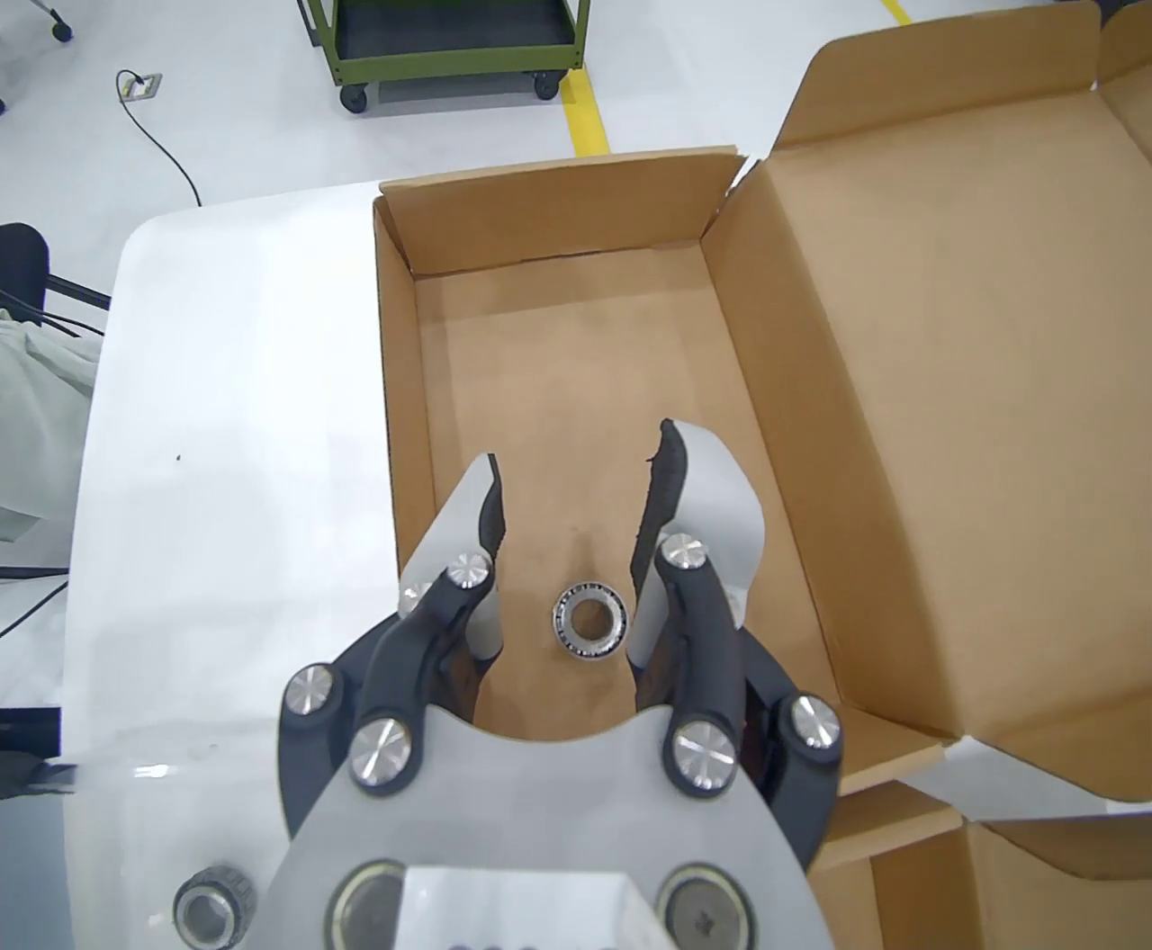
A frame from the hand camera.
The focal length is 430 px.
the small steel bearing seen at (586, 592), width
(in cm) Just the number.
3.8
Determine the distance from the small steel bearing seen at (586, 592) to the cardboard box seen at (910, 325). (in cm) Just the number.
20.3
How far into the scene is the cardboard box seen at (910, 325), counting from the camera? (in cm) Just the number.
19.5
